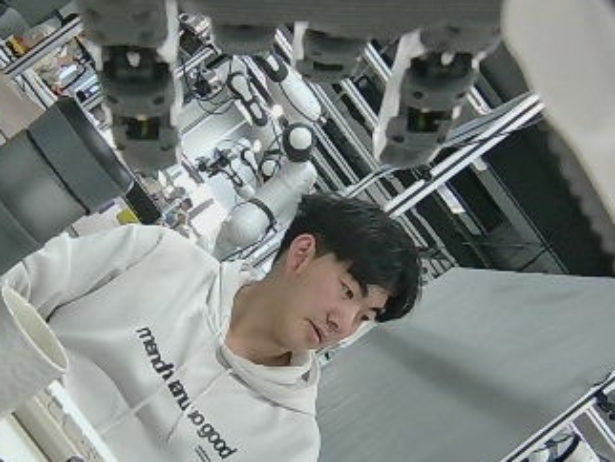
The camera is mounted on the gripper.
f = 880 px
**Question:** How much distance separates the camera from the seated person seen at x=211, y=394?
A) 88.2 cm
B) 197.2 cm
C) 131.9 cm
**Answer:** C

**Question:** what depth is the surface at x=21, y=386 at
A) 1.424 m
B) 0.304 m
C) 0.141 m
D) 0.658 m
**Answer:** D

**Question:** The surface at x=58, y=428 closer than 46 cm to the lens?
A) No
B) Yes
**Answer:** A

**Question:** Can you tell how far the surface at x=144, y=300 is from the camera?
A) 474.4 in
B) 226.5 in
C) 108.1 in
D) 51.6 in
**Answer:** D

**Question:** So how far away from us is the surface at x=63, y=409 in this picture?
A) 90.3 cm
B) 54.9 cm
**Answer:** A

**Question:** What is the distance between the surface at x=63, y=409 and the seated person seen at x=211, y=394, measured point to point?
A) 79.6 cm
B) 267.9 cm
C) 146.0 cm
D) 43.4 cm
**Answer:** D

